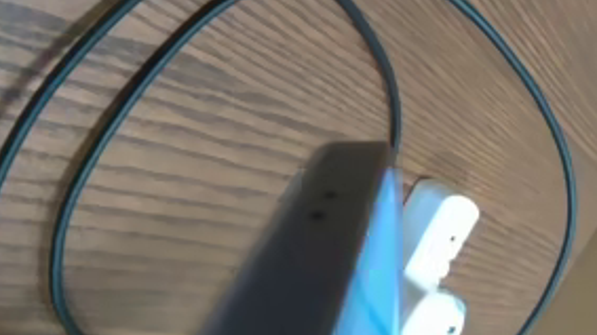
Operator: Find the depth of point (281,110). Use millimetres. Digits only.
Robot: 315
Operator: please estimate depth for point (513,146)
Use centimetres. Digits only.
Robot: 49.0
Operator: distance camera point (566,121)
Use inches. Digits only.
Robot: 20.9
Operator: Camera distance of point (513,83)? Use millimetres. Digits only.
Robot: 449
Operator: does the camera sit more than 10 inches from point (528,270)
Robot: Yes.
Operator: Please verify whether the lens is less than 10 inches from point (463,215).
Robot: No.
